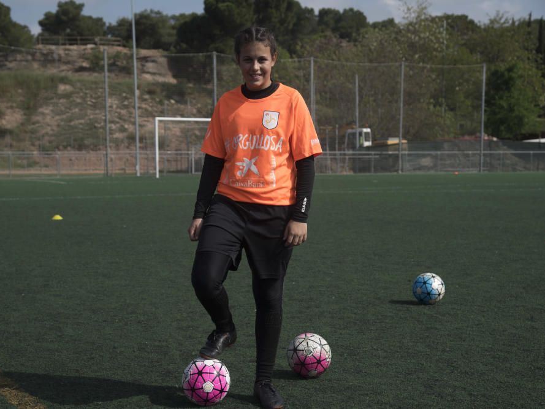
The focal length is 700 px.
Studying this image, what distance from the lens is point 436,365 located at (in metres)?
3.84

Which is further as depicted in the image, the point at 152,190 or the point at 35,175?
the point at 35,175

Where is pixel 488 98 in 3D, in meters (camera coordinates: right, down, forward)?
(17.16, -8.43, 56.16)

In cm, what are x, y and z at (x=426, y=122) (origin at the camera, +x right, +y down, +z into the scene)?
(1022, -546, 4687)

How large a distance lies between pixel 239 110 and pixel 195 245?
5.17 m

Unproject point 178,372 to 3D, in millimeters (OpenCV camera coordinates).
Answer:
(-501, 897, 3747)

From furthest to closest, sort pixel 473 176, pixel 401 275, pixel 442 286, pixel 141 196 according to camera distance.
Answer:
pixel 473 176, pixel 141 196, pixel 401 275, pixel 442 286

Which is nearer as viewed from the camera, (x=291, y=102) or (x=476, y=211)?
(x=291, y=102)

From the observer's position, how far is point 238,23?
58.7m

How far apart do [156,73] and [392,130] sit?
56.8 feet

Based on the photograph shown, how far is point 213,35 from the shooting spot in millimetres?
60401

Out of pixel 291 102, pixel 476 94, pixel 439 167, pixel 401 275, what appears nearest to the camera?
pixel 291 102

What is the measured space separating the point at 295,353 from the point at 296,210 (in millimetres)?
805

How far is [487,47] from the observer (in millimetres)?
67490

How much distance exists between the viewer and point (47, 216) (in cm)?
1192

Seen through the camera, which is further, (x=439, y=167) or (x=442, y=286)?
(x=439, y=167)

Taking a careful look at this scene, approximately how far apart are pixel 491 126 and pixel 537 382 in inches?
2116

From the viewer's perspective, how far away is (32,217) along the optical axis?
1158 centimetres

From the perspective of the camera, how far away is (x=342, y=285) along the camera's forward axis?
605 centimetres

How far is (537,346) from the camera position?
13.8 ft

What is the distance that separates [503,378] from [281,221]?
1.41 m

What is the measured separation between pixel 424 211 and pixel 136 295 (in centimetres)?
831

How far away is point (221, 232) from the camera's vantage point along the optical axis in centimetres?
336
